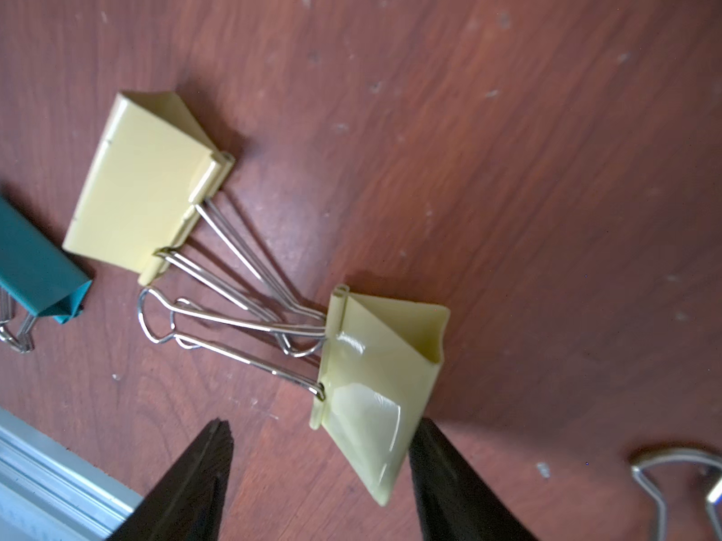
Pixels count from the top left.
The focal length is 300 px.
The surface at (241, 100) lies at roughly 7 cm from the camera.
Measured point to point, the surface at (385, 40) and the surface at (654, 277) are 8 cm apart.
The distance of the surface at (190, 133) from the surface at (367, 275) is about 6 cm.
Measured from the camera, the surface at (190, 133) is 7 cm away.
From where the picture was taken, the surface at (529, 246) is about 8 cm away.
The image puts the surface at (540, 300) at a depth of 8 cm.
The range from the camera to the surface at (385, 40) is 7 cm.
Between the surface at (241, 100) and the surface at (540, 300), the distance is 9 cm.
